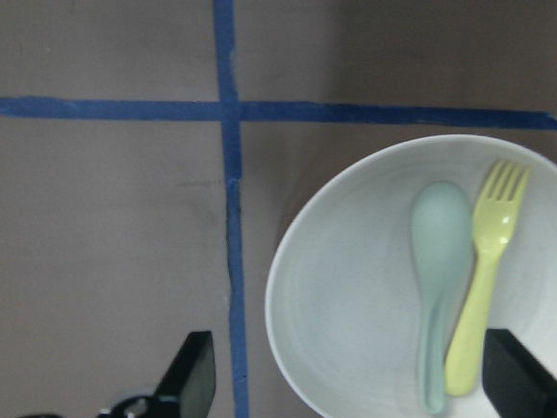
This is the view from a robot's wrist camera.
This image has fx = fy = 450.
Is the spoon on the gripper's right or left side? Right.
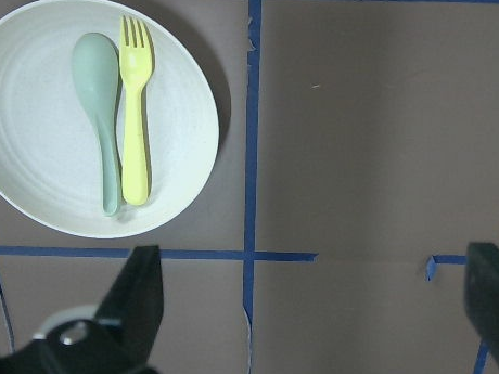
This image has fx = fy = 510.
Is the spoon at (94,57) on the gripper's right or left side? Left.
